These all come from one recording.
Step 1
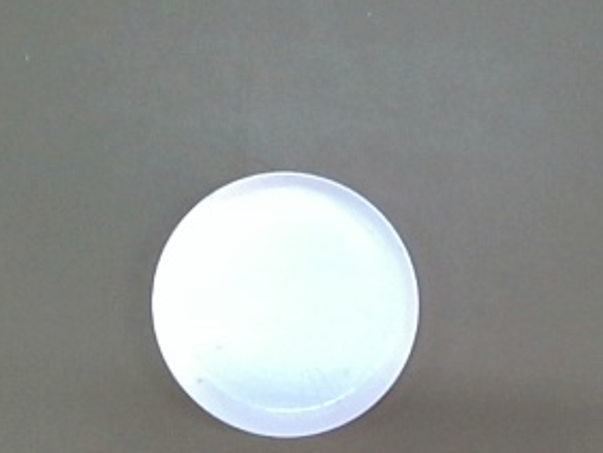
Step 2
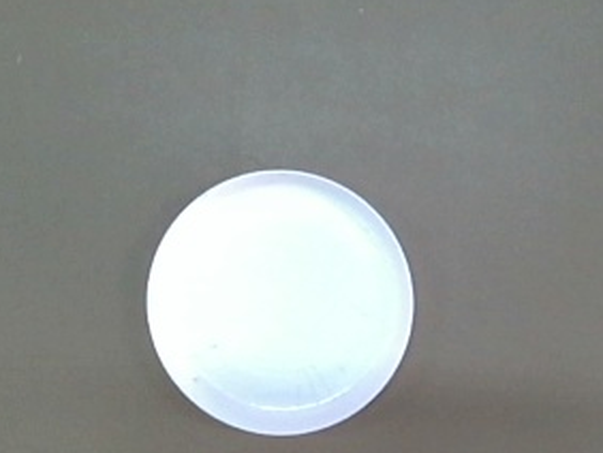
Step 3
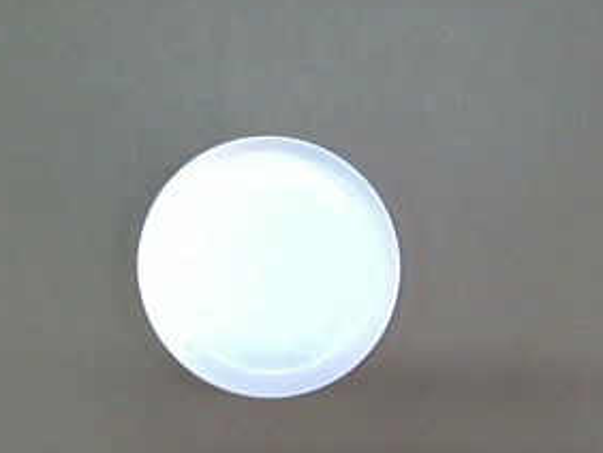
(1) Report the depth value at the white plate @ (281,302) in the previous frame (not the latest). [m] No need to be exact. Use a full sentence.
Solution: The estimated depth of the white plate @ (281,302) in the previous frame (not the latest) from the camera is 0.59m.
